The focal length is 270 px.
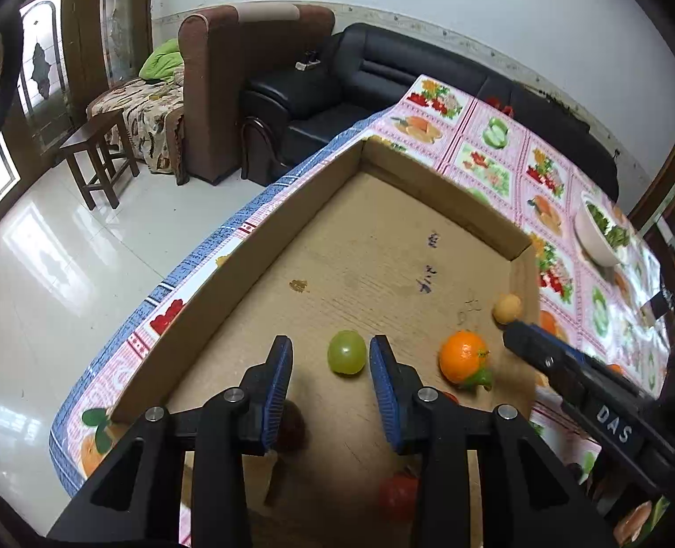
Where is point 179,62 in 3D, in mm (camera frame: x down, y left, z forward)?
(-1607, 1184, 1328)

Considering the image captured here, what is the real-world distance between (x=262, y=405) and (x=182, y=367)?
87 mm

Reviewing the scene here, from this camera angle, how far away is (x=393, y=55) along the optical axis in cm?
107.1

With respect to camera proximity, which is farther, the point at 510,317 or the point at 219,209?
the point at 219,209

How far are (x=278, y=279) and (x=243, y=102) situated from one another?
1.25 m

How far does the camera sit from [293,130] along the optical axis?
3.412ft

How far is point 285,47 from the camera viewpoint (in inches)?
39.89

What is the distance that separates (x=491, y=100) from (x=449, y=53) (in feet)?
1.22

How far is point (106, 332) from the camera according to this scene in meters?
0.81

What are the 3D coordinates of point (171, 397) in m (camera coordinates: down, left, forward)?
(0.073, 0.096, 0.126)

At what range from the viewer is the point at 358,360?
0.15 meters

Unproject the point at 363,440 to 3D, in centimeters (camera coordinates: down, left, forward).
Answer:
(9.6, -1.6, 13.6)

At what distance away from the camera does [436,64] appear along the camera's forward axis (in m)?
1.03

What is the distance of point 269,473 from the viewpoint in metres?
0.10

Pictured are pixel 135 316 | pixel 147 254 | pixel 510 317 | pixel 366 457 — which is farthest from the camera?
pixel 147 254

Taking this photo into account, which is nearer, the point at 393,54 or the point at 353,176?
the point at 353,176

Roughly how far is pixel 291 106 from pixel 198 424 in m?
1.21

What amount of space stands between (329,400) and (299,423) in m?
0.02

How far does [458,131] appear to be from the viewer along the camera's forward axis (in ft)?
1.26

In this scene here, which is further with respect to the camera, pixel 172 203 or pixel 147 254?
pixel 172 203

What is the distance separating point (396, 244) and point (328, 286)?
73mm

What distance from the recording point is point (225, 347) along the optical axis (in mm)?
151

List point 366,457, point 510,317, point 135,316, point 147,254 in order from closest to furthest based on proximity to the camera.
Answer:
point 366,457 → point 135,316 → point 510,317 → point 147,254
